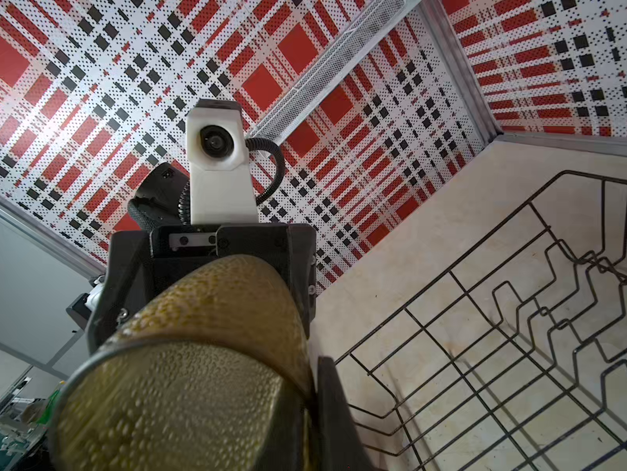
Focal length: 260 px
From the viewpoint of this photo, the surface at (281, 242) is 191 mm away.
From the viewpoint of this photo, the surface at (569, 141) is 564 mm away.
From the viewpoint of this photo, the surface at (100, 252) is 701 mm away.
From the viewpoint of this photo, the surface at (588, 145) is 525 mm away.
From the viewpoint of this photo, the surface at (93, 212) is 661 mm away.
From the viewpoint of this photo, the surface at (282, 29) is 588 mm away.
